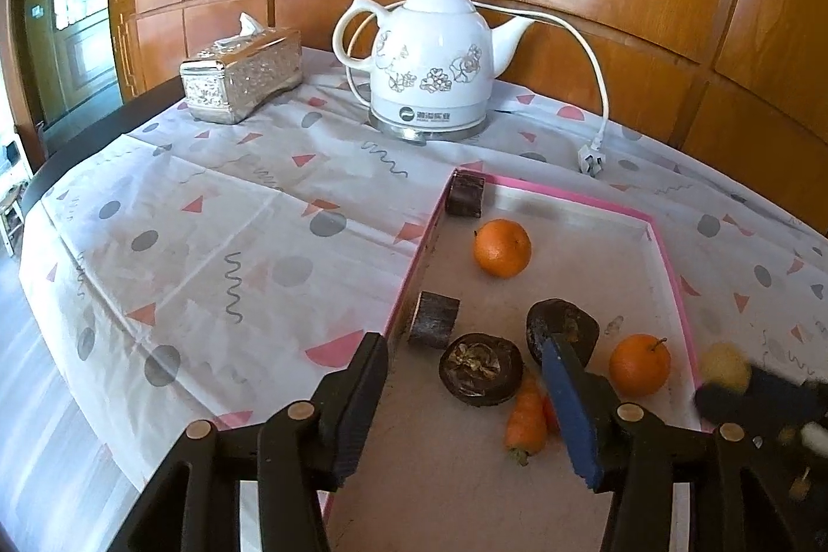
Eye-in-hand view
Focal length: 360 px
Estimate the camera's range to the white electric kettle near (435, 61). I need it in centimetres. No need to be exact. Don't use digits.
Answer:
thirty-four centimetres
In the real world, how wide is the dark brown round fruit near (481, 367)? I need it in centimetres. No need to be exact. Don't use digits.
Answer:
four centimetres
Seen from the camera, which is farther off, the silver tissue box near (239, 72) or the pink-rimmed tray near (438, 515)?
Answer:
the silver tissue box
